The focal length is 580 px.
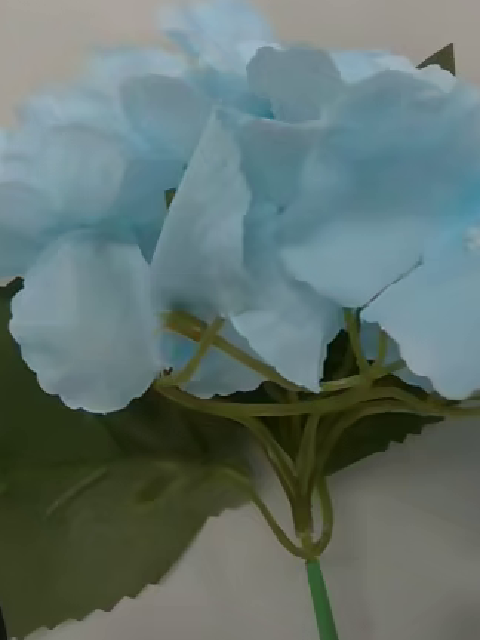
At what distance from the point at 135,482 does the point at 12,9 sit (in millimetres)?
141

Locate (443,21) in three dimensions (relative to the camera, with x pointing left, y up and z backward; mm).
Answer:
(-63, 93, -175)

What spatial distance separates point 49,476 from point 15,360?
32mm

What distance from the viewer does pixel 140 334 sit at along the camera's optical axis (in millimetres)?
103

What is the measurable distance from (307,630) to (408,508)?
0.139 ft

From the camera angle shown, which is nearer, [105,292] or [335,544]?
[105,292]

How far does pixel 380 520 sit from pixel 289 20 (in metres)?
0.149

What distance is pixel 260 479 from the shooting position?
160 millimetres

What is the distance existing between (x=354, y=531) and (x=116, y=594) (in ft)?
0.216

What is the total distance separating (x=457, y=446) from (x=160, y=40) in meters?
0.146

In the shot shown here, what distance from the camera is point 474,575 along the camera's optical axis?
16.0 centimetres

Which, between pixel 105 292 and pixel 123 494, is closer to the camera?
pixel 105 292

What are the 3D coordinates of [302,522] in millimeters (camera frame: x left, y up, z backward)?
(-16, -52, -151)

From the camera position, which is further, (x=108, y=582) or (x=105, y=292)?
(x=108, y=582)

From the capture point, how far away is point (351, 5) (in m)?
0.174

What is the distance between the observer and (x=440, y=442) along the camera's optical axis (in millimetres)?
163

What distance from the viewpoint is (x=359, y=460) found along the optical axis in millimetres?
160

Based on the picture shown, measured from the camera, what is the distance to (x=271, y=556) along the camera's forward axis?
0.159m

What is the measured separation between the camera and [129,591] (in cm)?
15.6

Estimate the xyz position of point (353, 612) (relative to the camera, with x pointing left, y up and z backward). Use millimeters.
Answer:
(-31, -80, -158)

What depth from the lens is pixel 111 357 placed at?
0.341 feet
